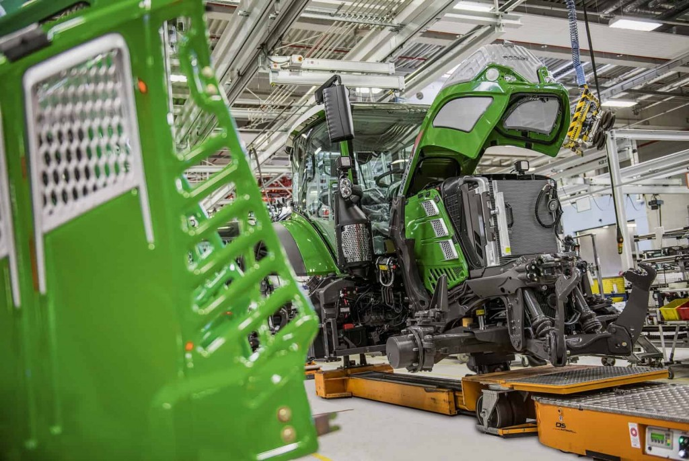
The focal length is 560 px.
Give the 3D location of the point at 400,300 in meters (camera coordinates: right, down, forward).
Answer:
(0.57, 0.72, 5.76)

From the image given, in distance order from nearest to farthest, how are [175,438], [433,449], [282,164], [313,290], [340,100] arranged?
[175,438]
[433,449]
[340,100]
[313,290]
[282,164]

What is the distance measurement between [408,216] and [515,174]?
1083 mm

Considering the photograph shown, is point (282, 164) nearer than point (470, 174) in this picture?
No

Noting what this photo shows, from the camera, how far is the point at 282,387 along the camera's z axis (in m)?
1.51

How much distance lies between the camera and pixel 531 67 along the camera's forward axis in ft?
16.2

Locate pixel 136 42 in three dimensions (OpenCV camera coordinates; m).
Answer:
(-0.54, -0.49, 1.47)

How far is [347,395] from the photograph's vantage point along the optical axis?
670cm

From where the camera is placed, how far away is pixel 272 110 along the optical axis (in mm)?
10516

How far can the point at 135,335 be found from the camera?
1442mm

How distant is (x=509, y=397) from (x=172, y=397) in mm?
3353

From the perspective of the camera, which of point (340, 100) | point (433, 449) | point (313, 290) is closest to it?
point (433, 449)

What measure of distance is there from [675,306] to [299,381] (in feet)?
22.5

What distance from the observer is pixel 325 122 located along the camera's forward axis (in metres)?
6.23

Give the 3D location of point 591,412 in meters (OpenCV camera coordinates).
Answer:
(1.49, 1.09, 3.40)

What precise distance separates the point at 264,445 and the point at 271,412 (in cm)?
8

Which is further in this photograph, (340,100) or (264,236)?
(340,100)

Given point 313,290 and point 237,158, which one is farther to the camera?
point 313,290

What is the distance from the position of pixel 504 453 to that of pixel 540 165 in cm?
1450

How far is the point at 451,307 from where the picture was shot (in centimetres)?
486

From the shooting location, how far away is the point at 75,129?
58.5 inches

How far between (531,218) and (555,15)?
6426 millimetres

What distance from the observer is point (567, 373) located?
432 cm
